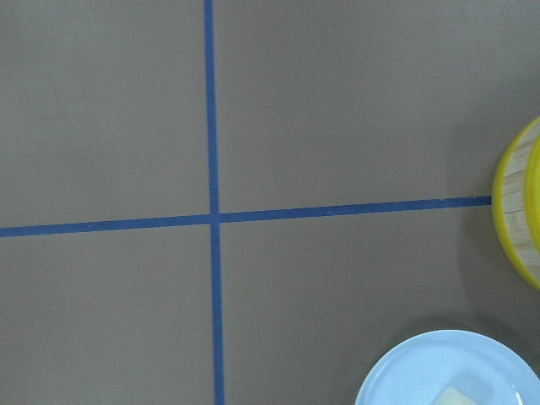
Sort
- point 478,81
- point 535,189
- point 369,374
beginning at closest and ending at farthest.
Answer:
point 535,189, point 369,374, point 478,81

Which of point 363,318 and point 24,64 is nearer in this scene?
point 363,318

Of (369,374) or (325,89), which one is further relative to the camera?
(325,89)

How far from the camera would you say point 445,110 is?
389 millimetres

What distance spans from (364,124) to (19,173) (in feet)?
1.158

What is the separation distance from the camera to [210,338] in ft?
1.236

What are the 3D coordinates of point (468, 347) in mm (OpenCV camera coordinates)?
(178, 128, 351)

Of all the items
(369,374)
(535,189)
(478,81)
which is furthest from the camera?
(478,81)

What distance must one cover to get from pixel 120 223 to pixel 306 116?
0.215 meters

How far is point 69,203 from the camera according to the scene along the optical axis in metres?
0.394

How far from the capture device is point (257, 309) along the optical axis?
37.7 cm

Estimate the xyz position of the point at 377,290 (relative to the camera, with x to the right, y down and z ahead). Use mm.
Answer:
(103, 83, 374)

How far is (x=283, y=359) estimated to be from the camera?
372 mm

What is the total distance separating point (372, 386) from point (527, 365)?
13.5 centimetres

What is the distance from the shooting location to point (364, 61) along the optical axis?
0.396m

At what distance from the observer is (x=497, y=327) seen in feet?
1.204

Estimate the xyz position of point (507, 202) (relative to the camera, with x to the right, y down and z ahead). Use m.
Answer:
(0.203, -0.001, 0.333)

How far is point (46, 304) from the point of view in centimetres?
38.6

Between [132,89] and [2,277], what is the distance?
0.229 metres

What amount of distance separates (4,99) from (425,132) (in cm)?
43.2

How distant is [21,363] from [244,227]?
0.256 metres

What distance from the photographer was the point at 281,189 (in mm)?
388
